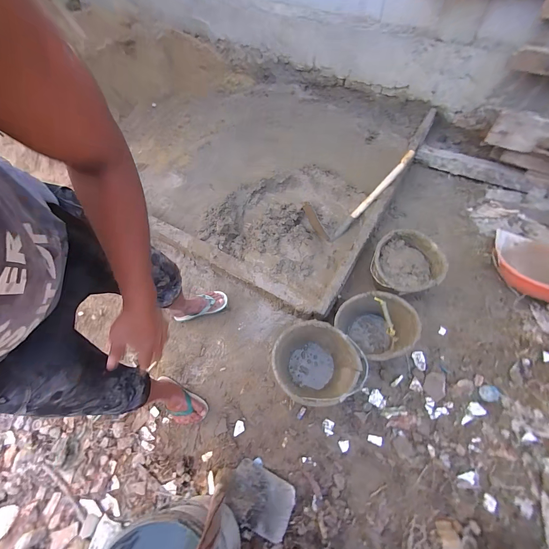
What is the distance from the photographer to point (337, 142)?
6.253ft

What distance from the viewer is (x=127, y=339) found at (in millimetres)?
431

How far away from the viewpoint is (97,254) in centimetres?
52.4

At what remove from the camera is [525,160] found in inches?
56.45

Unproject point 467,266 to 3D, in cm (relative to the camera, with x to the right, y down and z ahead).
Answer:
(99.2, -4.0, 134.6)

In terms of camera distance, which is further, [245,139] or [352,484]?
[245,139]

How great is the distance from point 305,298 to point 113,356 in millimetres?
775

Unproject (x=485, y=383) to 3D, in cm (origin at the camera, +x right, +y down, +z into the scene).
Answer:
(84.6, 43.6, 104.8)

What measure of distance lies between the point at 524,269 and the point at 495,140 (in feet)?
2.415

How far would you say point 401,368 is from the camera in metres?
1.093

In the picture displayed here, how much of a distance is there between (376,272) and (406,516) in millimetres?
846

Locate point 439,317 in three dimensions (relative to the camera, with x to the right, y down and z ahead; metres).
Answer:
(0.785, 0.204, 1.247)

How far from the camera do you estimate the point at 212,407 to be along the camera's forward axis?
1.068 meters

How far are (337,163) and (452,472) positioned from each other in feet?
6.017

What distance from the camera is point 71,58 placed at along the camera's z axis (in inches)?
9.01

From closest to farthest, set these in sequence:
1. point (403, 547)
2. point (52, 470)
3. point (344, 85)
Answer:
point (403, 547) < point (52, 470) < point (344, 85)

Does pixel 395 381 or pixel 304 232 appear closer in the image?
pixel 395 381

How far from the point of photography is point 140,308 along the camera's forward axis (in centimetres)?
43.2

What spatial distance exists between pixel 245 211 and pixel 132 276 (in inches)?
46.04

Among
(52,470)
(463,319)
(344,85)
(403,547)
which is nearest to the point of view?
(403,547)

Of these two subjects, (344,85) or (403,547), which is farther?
(344,85)

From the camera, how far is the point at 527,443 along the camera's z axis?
952 mm

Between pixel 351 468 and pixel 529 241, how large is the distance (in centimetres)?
144.0
